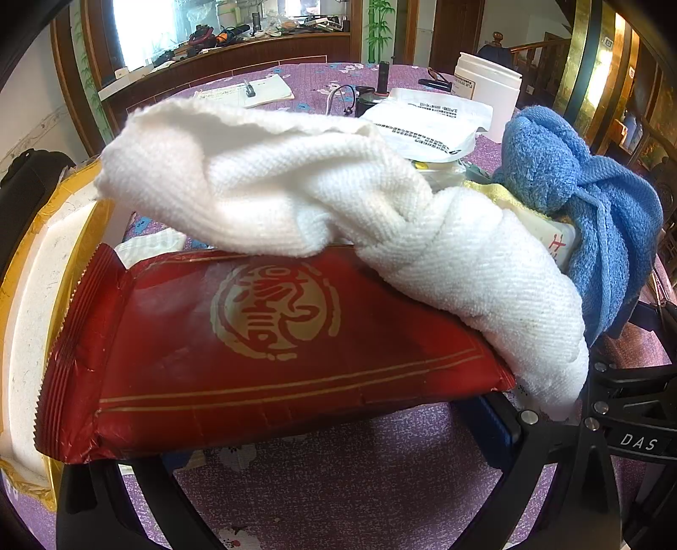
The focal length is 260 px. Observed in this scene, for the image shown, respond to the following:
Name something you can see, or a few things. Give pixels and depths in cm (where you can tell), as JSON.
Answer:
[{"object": "gold seal", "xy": [253, 338], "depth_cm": 6.7}, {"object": "twisted white ribbed towel", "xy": [330, 203]}]

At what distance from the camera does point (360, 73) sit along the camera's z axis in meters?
0.399

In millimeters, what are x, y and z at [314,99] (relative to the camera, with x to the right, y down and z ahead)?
(-32, -262, 300)

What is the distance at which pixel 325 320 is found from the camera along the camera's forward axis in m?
0.073

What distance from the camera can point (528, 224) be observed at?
3.22 inches

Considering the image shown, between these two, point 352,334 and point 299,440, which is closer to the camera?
point 352,334

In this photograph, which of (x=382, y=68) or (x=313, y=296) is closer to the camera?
(x=313, y=296)

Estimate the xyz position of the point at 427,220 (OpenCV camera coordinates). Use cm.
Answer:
(2.2, -1.5, 5.9)

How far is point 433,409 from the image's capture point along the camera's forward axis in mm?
97

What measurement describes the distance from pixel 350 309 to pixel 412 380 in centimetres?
2.7

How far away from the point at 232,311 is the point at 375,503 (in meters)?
0.093

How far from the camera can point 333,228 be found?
6.4 centimetres

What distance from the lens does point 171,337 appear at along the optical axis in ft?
0.213

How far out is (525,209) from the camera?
0.083 metres

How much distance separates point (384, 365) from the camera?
0.211 ft

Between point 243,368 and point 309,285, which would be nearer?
point 243,368

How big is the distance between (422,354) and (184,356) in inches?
2.59
